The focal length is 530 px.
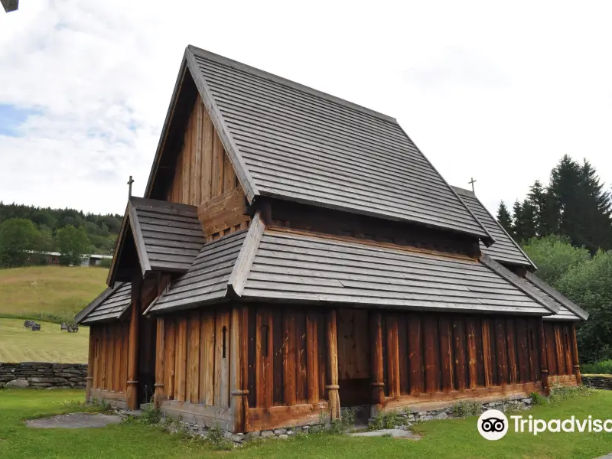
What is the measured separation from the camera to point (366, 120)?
63.5 ft

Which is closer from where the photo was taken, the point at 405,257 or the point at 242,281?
the point at 242,281

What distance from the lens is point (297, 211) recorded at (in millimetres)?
12656

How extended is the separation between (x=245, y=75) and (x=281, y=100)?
1.35 metres

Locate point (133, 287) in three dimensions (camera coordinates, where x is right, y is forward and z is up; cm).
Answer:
(-469, 1427, -157)

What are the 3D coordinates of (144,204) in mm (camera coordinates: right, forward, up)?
(-4108, 13384, 636)

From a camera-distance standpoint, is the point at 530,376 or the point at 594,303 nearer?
the point at 530,376

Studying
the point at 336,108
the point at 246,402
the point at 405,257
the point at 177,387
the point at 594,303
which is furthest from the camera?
the point at 594,303

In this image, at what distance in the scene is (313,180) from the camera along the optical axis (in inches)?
526

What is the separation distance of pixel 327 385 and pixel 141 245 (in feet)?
17.4

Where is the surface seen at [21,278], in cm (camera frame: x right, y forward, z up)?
(-3921, 7238, -680)

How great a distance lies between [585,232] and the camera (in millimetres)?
57672

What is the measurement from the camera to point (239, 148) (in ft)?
41.5

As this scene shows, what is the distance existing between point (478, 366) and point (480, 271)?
3.18 metres

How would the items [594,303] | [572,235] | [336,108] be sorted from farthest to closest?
[572,235] → [594,303] → [336,108]

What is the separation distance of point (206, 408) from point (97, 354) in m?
7.79

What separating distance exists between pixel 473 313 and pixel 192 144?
9.07m

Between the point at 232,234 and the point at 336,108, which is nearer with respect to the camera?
the point at 232,234

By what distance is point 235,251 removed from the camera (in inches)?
443

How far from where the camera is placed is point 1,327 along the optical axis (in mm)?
41464

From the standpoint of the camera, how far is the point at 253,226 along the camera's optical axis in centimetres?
1153

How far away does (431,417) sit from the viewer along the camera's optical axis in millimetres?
12318

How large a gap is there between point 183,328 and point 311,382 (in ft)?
10.3
